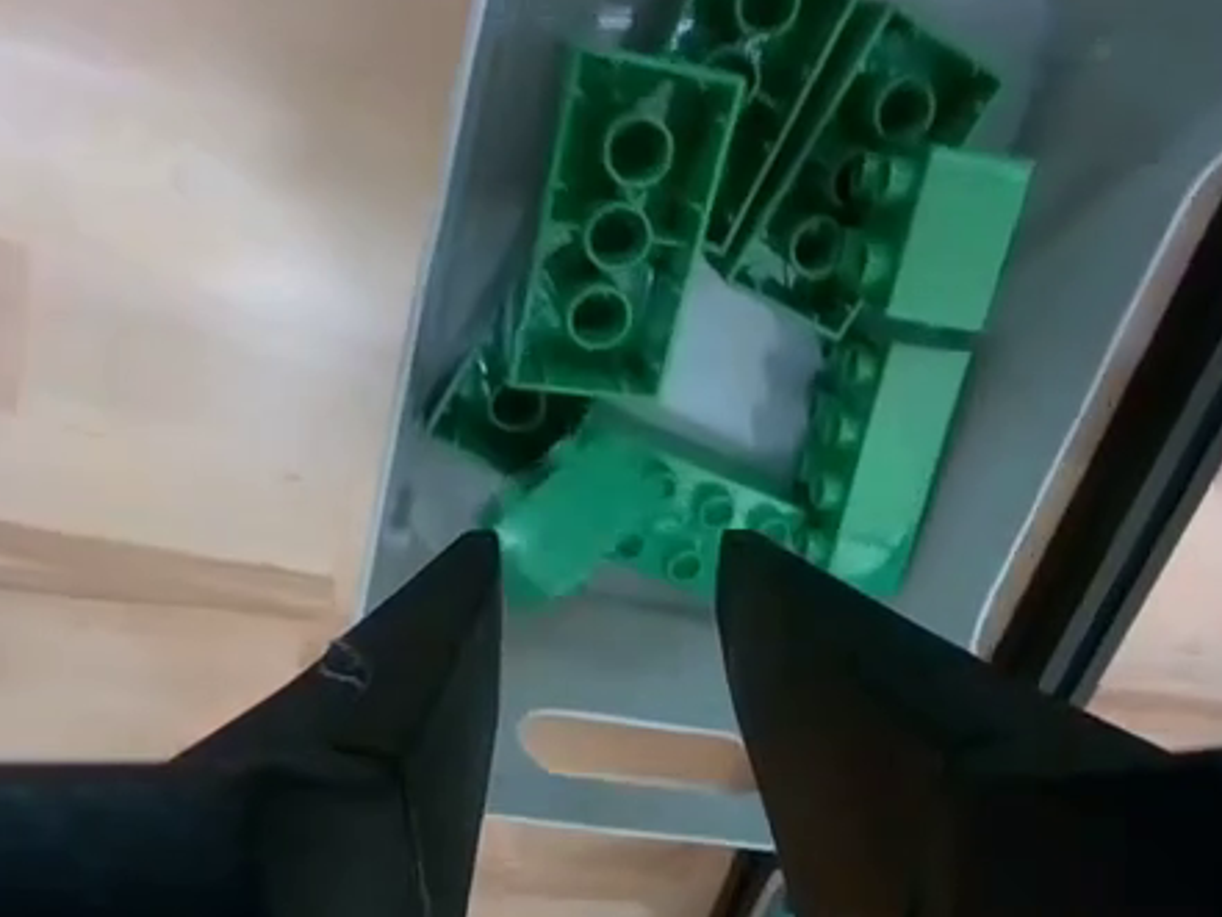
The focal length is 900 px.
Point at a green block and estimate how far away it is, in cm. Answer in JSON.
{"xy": [649, 109], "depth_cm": 16.5}
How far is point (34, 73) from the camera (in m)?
0.195
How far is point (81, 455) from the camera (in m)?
0.229
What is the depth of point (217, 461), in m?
0.233
